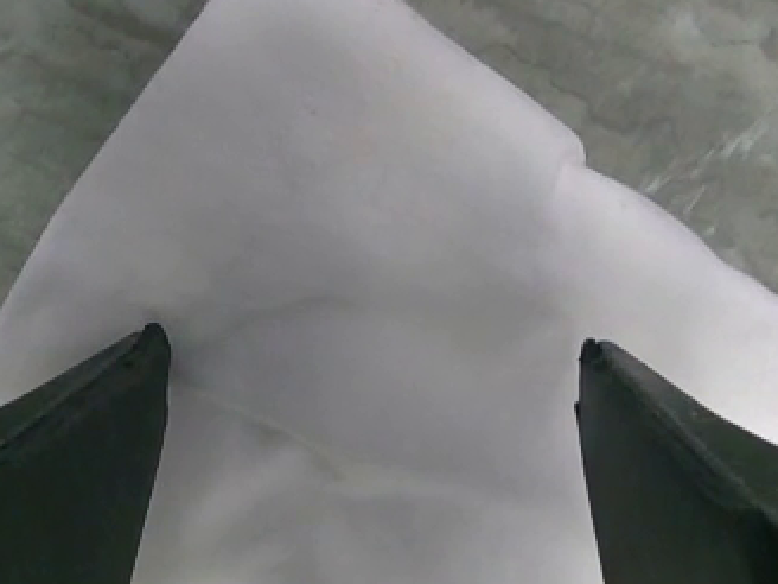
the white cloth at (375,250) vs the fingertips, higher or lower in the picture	higher
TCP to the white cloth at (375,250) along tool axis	0.018 m
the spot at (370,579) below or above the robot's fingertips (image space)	below
